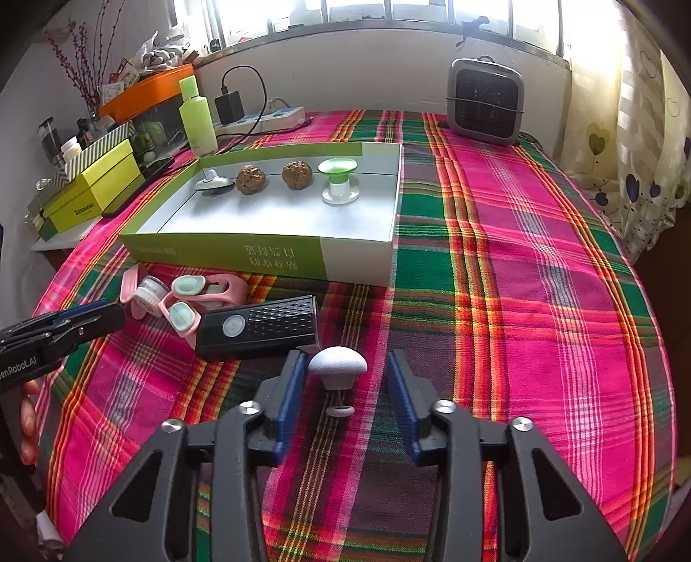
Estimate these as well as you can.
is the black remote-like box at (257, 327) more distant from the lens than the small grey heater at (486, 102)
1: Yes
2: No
2
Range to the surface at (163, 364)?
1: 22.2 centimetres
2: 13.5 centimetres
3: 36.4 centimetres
2
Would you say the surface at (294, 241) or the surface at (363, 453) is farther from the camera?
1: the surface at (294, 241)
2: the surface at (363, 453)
1
